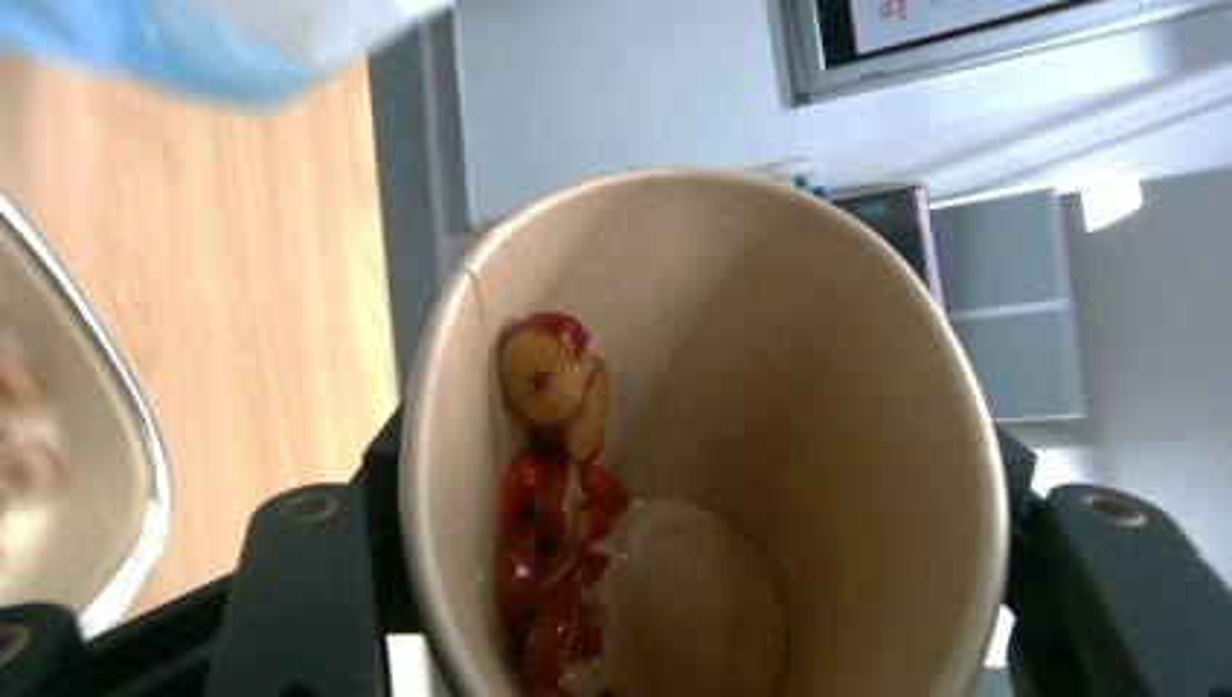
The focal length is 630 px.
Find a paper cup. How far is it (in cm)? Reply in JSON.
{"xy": [815, 405], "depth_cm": 10.8}
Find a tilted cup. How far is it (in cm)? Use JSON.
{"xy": [698, 437], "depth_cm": 14.0}
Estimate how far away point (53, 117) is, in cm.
28.3
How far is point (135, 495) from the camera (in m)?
0.178
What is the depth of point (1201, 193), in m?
1.772
